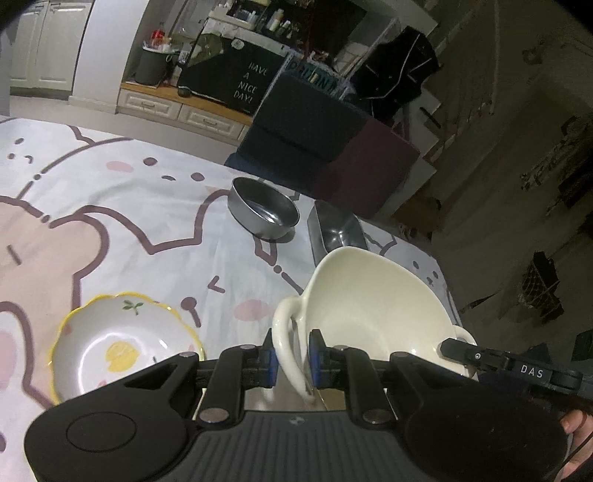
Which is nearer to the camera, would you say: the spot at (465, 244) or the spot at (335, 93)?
The spot at (335, 93).
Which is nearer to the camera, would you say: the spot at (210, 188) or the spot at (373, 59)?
The spot at (210, 188).
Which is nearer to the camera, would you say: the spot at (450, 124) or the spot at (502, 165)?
The spot at (450, 124).
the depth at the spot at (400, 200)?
Approximately 2.40 m.
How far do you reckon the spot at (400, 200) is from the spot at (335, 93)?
Approximately 1.20 m.
